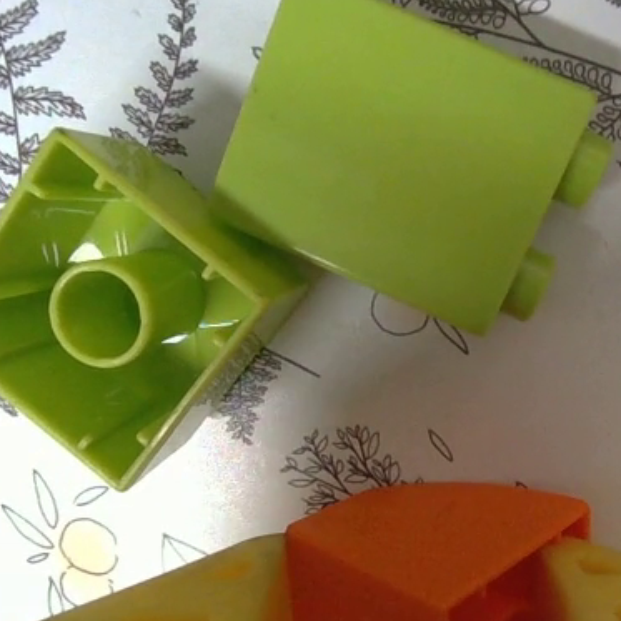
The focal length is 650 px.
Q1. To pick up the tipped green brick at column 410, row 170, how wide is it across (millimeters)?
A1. The tipped green brick at column 410, row 170: about 38 millimeters.

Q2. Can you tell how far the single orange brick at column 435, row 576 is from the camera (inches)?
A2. That's 3.0 inches.

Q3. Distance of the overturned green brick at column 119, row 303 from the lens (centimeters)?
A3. Around 8.7 centimeters.

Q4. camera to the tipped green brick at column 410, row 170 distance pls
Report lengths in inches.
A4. Close to 3.0 inches.

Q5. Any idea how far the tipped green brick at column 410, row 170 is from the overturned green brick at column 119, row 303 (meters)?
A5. It comes to 0.043 meters.

